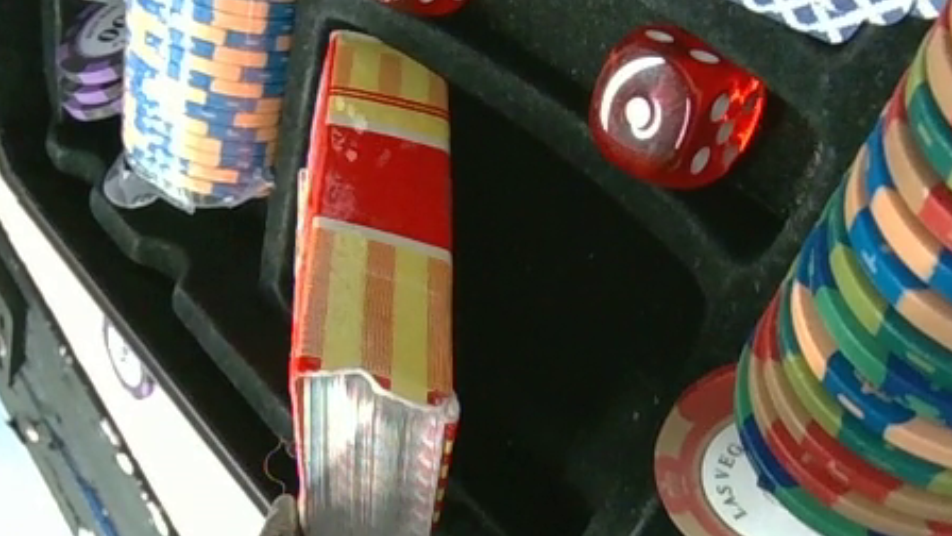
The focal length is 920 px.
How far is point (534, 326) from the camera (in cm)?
17.6
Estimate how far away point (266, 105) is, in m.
0.188
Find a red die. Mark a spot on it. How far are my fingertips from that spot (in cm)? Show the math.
Where the fingertips would meet: pixel (390, 516), depth ≈ 14.9 cm
Red die: pixel (674, 101), depth ≈ 12.2 cm
Ahead = object depth - fingertip depth = 12.2 - 14.9 = -2.7 cm
Right of the fingertips ≈ 3.9 cm
Down from the fingertips ≈ -5.9 cm
Total distance = √(ahead² + right² + down²) = √((-2.7)² + 3.9² + (-5.9)²) = 7.6 cm
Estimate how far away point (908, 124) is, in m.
0.088
